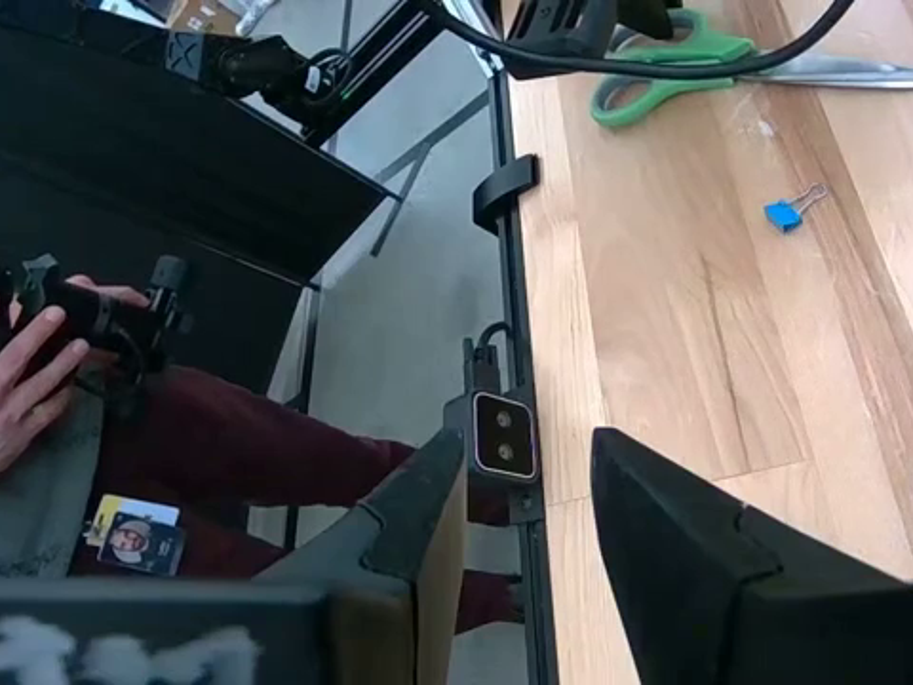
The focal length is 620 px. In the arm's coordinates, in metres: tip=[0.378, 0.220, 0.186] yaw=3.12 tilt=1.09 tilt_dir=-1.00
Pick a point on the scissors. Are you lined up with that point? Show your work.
Scissors: at (712, 46)
Going straight down, the gripper lands at: (872, 553)
Offset right in the picture ≈ -0.004 m
Offset up in the picture ≈ 0.265 m
Picture right, in the arm's axes = (cos(yaw), sin(yaw)) = (cos(3.12), sin(3.12)) = (-1.000, 0.022)
Picture up, in the arm's axes = (-sin(yaw), cos(yaw)) = (-0.022, -1.000)
Move = offset right * picture right + offset up * picture up = -0.004 * (-1.000, 0.022) + 0.265 * (-0.022, -1.000) = (-0.002, -0.265) m
New position = tip + move = (0.378, 0.220) + (-0.002, -0.265) = (0.376, -0.045) m
Distance to move = sqrt((-0.002)^2 + (-0.265)^2) = 0.265 m
Lined up (within 0.02 m)? 0.265 >= 0.02, so no
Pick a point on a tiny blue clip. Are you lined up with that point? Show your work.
Tiny blue clip: at (782, 212)
Going straight down, the gripper lands at: (872, 553)
Offset right in the picture ≈ 0.005 m (measured parallel to the ground, though from here the point appears left of the landing spot)
Offset up in the picture ≈ 0.149 m
Picture right, in the arm's axes = (cos(yaw), sin(yaw)) = (cos(3.12), sin(3.12)) = (-1.000, 0.022)
Picture up, in the arm's axes = (-sin(yaw), cos(yaw)) = (-0.022, -1.000)
Move = offset right * picture right + offset up * picture up = 0.005 * (-1.000, 0.022) + 0.149 * (-0.022, -1.000) = (-0.008, -0.149) m
New position = tip + move = (0.378, 0.220) + (-0.008, -0.149) = (0.370, 0.071) m
Distance to move = sqrt((-0.008)^2 + (-0.149)^2) = 0.149 m
Lined up (within 0.02 m)? 0.149 >= 0.02, so no
